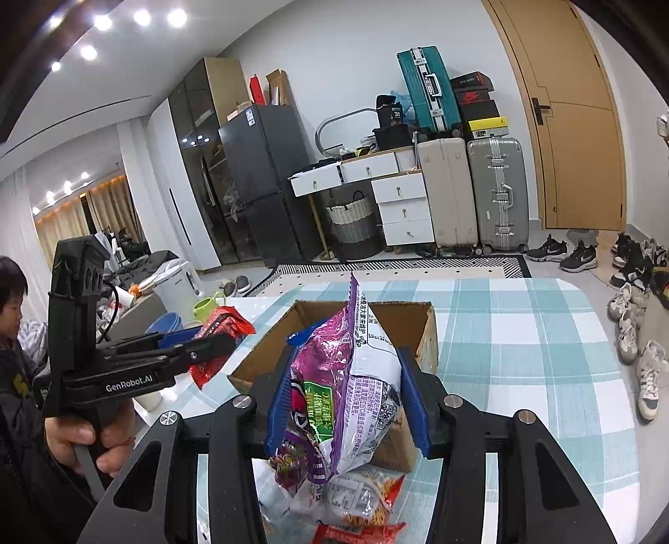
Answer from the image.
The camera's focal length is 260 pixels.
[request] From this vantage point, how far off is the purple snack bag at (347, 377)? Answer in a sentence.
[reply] Along the camera's viewing axis, the purple snack bag at (347, 377) is 0.10m out.
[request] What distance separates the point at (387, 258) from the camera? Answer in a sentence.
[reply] The depth of the point at (387, 258) is 1.85m.
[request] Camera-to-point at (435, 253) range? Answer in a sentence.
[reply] Measured from the camera, the point at (435, 253) is 1.68m away.
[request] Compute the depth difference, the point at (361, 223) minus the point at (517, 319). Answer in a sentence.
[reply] The point at (361, 223) is farther from the camera than the point at (517, 319) by 1.51m.
